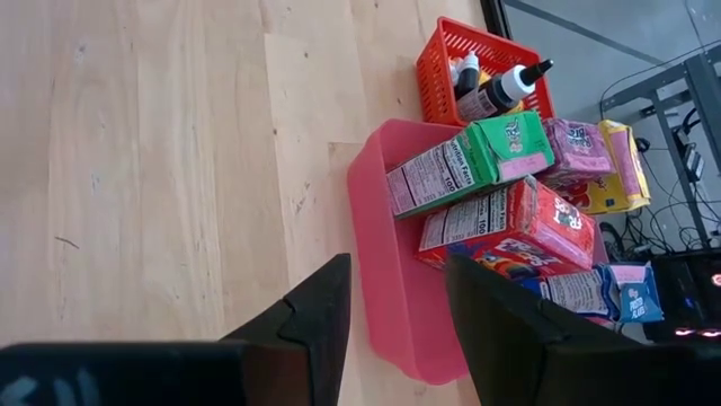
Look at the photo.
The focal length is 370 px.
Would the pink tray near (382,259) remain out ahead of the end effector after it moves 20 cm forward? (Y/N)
N
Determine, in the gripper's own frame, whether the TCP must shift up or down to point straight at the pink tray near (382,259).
down
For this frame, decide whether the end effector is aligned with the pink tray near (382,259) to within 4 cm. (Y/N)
N
